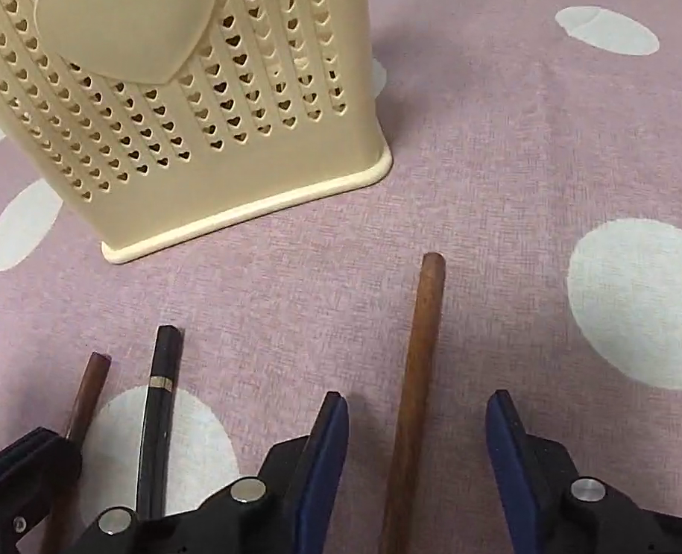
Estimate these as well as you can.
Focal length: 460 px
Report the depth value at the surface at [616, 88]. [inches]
about 7.5 inches

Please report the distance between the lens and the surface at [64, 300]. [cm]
about 18.3 centimeters

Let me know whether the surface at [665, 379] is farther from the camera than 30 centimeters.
no

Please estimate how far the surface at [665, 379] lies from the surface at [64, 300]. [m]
about 0.239 meters

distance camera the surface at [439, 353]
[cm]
about 13.6 centimeters

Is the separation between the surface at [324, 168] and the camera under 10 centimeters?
no

